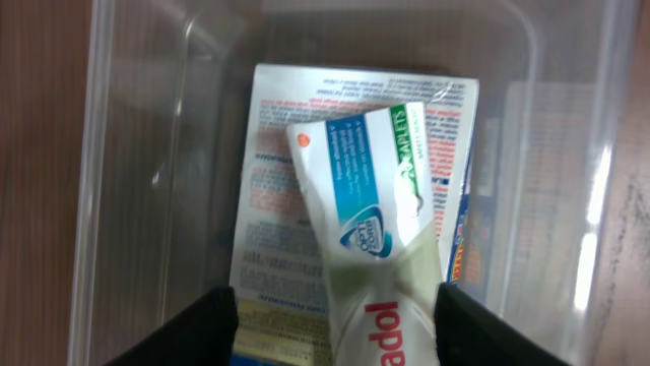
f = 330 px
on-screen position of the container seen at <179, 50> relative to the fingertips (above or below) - Above.
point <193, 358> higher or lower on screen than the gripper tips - Lower.
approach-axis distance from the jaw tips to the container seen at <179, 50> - 147 mm.
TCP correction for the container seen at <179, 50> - 91 mm left, then 57 mm up.
